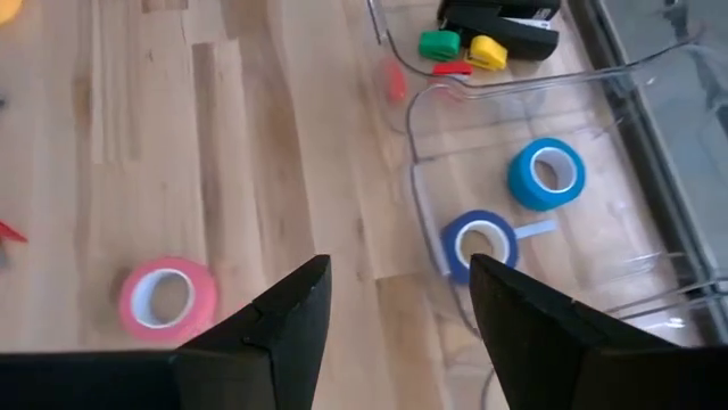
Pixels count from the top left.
Prompt: Looking at the gripper camera image, is the light blue tape at (x=549, y=152) narrower than 10 centimetres? Reply YES or NO.
Response: YES

Prompt: In the frame, is the light blue tape at (x=549, y=152) to the right or to the left of the pink tape roll at (x=190, y=324)?
Response: right

Prompt: Starting at the pink tape roll at (x=190, y=324) in the picture, would you move down or up to reach the light blue tape at (x=549, y=152)?
Response: up

